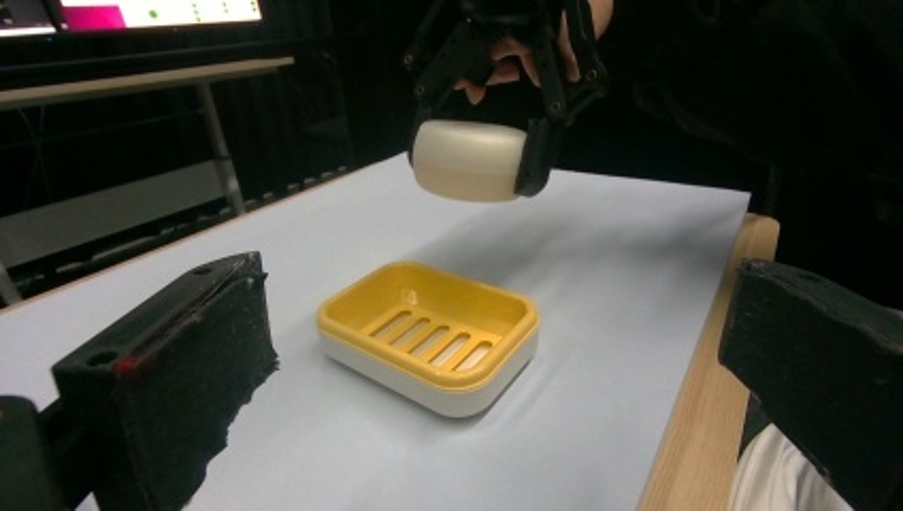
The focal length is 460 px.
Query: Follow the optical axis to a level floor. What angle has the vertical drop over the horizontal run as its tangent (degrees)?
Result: 27°
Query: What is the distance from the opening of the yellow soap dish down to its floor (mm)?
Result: 27 millimetres
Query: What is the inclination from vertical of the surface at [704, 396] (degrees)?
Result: 90°
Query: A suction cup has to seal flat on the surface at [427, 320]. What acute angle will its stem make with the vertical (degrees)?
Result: 8°
